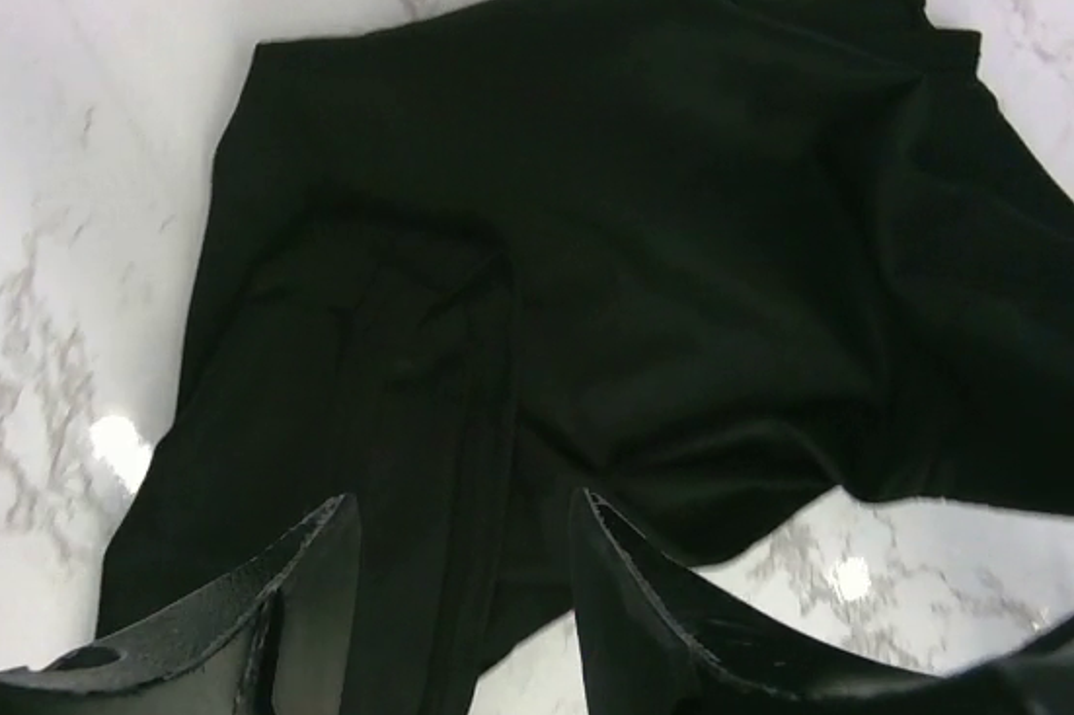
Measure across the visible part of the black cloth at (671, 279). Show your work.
Physical span ≈ 37.4 cm
Edge pixels: (100, 617), (988, 92)
Span in the image = √((988 - 100)² + (617 - 92)²) = 1032 px
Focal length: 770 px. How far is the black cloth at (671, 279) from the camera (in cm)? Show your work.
Depth = focal length · physical span / span in the image = 770 · 37.4 / 1032 = 27.9 cm
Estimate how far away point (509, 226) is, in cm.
24.5
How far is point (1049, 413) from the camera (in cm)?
27.1
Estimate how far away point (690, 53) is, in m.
0.25
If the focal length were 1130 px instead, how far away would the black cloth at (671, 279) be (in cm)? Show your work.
Depth = focal length · physical span / span in the image = 1130 · 37.4 / 1032 = 41.0 cm
